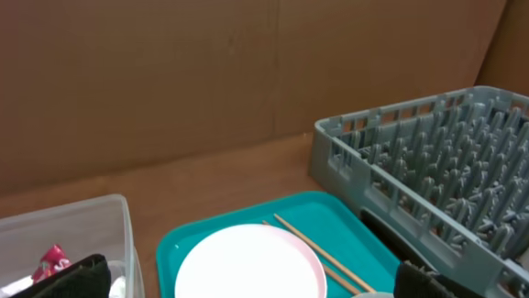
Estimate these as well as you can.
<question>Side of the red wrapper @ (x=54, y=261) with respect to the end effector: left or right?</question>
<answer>left</answer>
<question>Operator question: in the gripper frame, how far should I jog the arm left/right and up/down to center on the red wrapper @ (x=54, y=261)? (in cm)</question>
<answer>20.6 cm left, 15.1 cm down</answer>
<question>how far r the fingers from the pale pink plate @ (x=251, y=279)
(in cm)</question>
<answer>roughly 31.5 cm</answer>
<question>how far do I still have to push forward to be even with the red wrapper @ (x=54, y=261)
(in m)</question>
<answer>roughly 0.159 m</answer>
